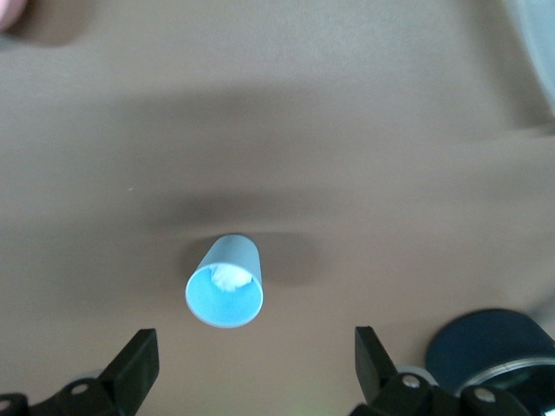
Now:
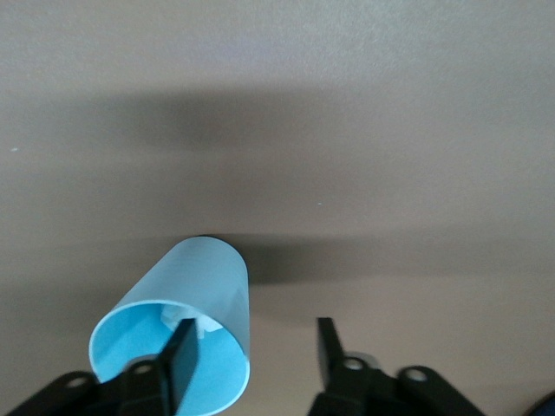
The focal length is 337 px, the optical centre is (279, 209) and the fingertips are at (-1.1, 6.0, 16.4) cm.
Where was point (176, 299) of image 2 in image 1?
[231, 262]
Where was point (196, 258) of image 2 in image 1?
[232, 245]
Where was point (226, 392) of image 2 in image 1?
[251, 310]
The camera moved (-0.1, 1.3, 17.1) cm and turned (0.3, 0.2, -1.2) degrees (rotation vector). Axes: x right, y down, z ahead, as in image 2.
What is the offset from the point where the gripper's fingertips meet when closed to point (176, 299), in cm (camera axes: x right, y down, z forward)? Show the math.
Match in image 1: (231, 262)
Lens distortion: small
Without the rotation = (231, 262) rotated by (-0.3, -0.2, 1.2) degrees = (229, 263)
Parallax in x = 229 - 176 = 53 px
Pixels from centre = 229 - 279 = -50 px
Depth = (focal length × move right - pixels from centre × move ahead) / parallax = (337 × (-0.1) - (-50) × 17.1) / 53 = (-33.7 - (-855)) / 53 = 821.3 / 53 = 15.5 cm
Right of the camera = (x - centre x) × depth / focal length = (176 - 279) × 15.5 / 337 = -4.7 cm
Down from the camera = (y - centre y) × depth / focal length = (299 - 209) × 15.5 / 337 = 4.1 cm
Offset = (right, down, depth) - fingertips = (-4.7, 4.1, 15.5) - (-1.1, 6.0, 16.4) = (-3.6, -1.9, -0.9) cm
Between the fingers? no
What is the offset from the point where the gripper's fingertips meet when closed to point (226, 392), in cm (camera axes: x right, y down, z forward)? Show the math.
Match in image 1: (251, 310)
Lens distortion: small
Without the rotation = (251, 310) rotated by (-0.3, -0.2, 1.2) degrees = (248, 311)
Parallax in y = 311 - 392 = -81 px
Pixels from centre = 311 - 209 = 102 px
Depth = (focal length × move down - pixels from centre × move ahead) / parallax = (337 × 1.3 - 102 × 17.1) / (-81) = (438.1 - 1744.2) / (-81) = -1306.1 / (-81) = 16.1 cm
Right of the camera = (x - centre x) × depth / focal length = (226 - 279) × 16.1 / 337 = -2.5 cm
Down from the camera = (y - centre y) × depth / focal length = (392 - 209) × 16.1 / 337 = 8.7 cm
Offset = (right, down, depth) - fingertips = (-2.5, 8.7, 16.1) - (-1.1, 6.0, 16.4) = (-1.4, 2.7, -0.3) cm
Between the fingers? no
